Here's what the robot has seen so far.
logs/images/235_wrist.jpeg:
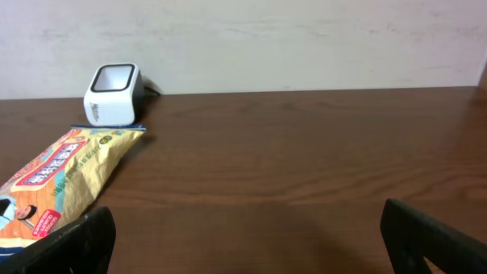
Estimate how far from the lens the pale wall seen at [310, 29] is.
About 21.3 inches
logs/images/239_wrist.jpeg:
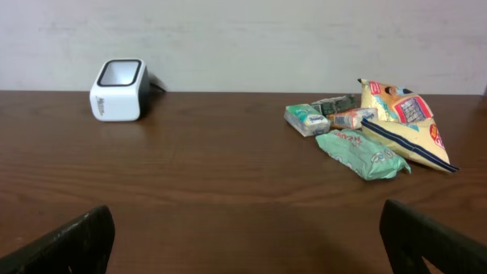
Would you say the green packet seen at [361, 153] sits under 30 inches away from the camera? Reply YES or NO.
YES
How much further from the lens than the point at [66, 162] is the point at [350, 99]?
About 3.9 inches
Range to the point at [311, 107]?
About 18.8 inches
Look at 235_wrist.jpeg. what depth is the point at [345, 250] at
About 10.3 inches
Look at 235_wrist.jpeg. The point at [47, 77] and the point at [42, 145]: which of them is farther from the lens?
The point at [47, 77]
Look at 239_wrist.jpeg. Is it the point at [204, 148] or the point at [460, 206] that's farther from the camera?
The point at [204, 148]
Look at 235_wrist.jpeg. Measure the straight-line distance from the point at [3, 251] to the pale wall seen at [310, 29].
About 22.8 inches
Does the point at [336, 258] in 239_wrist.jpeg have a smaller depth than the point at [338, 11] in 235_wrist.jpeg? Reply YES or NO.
YES
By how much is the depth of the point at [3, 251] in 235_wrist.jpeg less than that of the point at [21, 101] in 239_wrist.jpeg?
12.8 inches
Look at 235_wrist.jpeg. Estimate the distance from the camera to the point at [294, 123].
About 19.0 inches
